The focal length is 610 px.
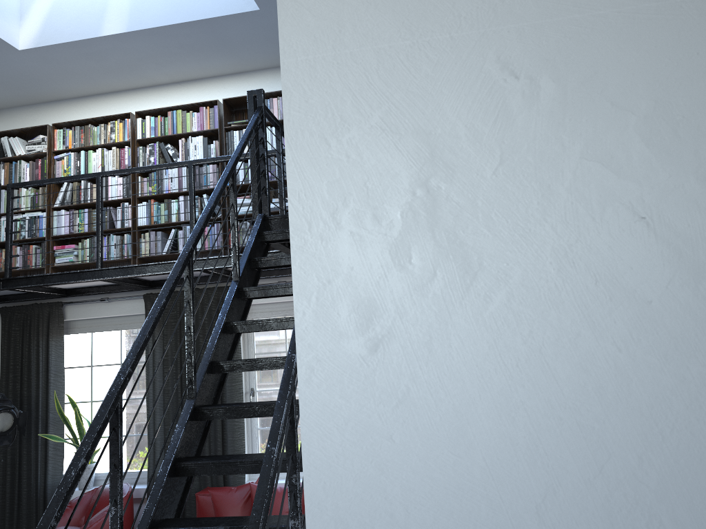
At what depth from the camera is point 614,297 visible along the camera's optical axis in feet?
2.73

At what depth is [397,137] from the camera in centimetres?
92

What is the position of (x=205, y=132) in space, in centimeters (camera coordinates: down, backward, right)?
(-103, -583, -141)

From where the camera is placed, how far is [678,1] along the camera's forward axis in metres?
0.88

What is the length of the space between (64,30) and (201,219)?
12.0ft

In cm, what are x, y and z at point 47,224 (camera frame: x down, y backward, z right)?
(-15, -595, -297)

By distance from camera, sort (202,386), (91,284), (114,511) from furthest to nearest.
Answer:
1. (91,284)
2. (202,386)
3. (114,511)

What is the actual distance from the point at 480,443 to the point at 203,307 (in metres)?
5.14

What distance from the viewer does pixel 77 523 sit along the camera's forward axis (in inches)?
205

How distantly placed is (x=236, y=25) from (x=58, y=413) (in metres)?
3.87

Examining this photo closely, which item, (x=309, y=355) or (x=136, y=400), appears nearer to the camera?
(x=309, y=355)

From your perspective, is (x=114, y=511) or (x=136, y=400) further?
(x=136, y=400)

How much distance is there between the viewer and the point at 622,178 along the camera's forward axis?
86cm

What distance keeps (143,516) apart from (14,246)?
4823 millimetres

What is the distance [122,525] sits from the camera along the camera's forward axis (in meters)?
1.85

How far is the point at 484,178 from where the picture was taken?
89 centimetres

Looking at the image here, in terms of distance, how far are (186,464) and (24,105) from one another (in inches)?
223

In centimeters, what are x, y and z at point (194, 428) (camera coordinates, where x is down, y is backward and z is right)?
(75, -242, -63)

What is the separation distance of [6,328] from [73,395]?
36.7 inches

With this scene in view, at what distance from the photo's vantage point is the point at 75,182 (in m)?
6.13

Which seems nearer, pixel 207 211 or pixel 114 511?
pixel 114 511

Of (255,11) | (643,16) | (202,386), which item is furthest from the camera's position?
(255,11)

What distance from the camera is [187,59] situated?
5785mm
